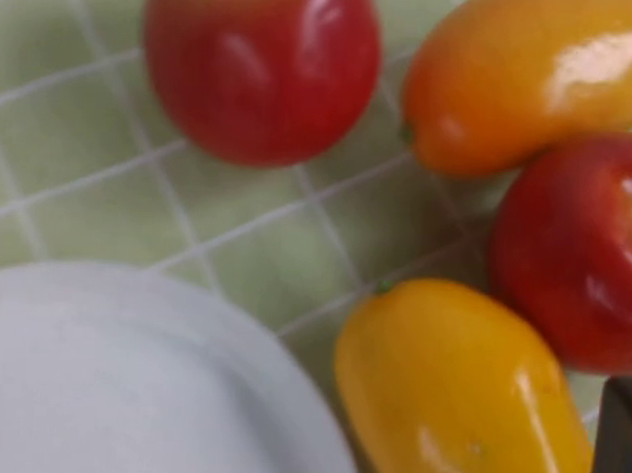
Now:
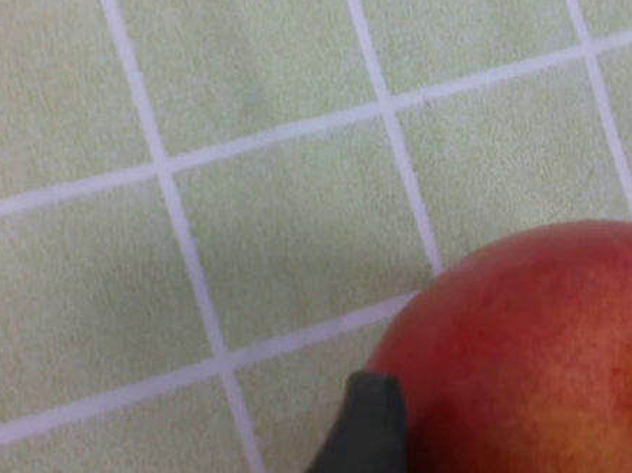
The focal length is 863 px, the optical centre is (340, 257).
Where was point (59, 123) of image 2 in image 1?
out of view
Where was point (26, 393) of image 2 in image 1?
[0, 82]
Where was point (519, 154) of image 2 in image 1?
out of view
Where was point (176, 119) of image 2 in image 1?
out of view
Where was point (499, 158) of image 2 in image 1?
out of view
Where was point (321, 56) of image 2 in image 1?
out of view
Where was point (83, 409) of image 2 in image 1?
[31, 88]
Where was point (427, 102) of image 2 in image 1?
out of view
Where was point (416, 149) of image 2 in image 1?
out of view
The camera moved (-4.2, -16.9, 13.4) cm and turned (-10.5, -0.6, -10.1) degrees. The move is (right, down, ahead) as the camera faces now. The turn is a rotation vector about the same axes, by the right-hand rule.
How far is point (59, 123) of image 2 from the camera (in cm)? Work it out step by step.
Same point in image 1: out of view, so can't triangulate
Depth ≈ 17.5 cm
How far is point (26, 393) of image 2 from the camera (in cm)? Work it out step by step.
Same point in image 1: (0, 82)
Lens distortion: small
Corrected for the turn = (0, 82) rotated by (10.5, 0.6, 10.1) degrees = (42, -150)
Parallax in y = -150 − 393 = -543 px
Pixels from centre = -150 − 257 = -407 px
Depth = (focal length × move down − pixels from centre × move ahead) ÷ parallax = (863 × (-16.9) − (-407) × 13.4) ÷ (-543) = (-14584.7 − (-5453.8)) ÷ (-543) = -9130.9 ÷ (-543) = 16.8 cm
